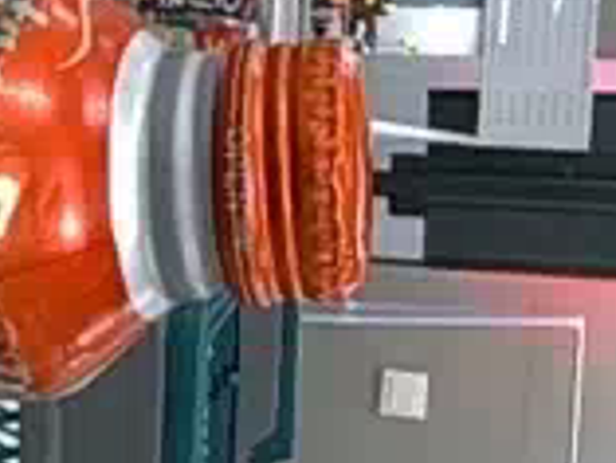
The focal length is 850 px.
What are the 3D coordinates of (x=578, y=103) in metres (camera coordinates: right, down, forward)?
(0.474, -0.227, 1.518)

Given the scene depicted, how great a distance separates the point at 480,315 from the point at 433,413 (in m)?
0.297

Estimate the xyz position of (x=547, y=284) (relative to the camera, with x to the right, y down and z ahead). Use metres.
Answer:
(0.627, 0.136, 2.298)

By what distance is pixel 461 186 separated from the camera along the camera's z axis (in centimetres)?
151.4

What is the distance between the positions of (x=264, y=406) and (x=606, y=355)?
191.7cm

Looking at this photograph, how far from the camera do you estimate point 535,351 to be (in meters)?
2.314

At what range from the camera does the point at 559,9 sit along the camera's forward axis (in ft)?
4.931

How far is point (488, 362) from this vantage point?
7.651 feet

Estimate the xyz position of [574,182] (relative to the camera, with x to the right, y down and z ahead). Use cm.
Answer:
(45.9, -8.7, 149.8)

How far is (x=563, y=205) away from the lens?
1526 mm

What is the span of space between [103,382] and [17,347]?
0.148 metres

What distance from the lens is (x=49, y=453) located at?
269mm

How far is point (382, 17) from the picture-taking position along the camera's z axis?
8.457 meters

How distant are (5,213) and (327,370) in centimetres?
230.5

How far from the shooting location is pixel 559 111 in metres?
1.523

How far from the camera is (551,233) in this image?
5.227ft
